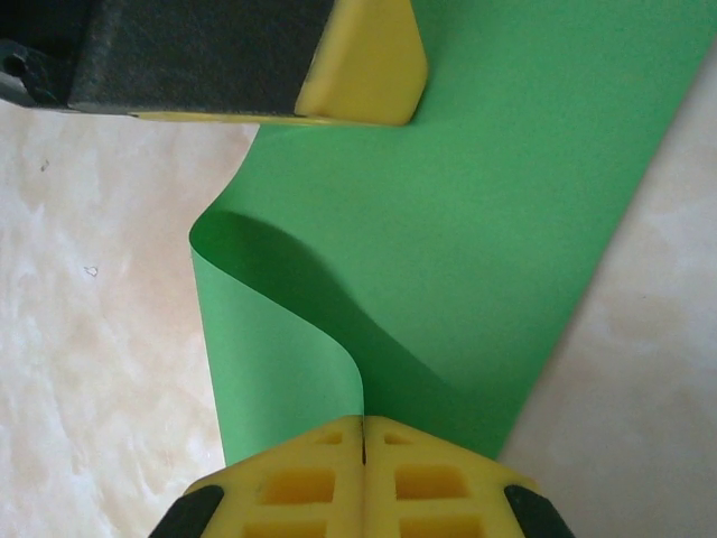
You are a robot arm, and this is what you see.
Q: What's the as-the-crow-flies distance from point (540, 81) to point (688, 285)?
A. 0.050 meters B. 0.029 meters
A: A.
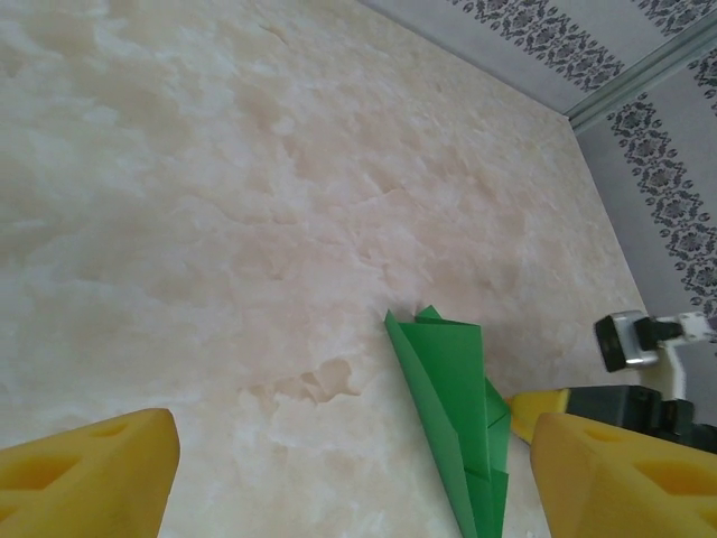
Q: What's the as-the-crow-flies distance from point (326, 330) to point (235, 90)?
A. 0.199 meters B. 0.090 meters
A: A.
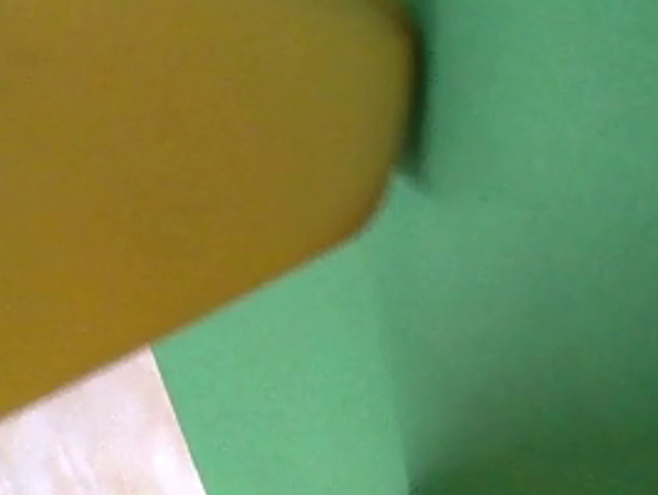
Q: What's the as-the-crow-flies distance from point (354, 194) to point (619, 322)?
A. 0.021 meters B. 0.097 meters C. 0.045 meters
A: A.
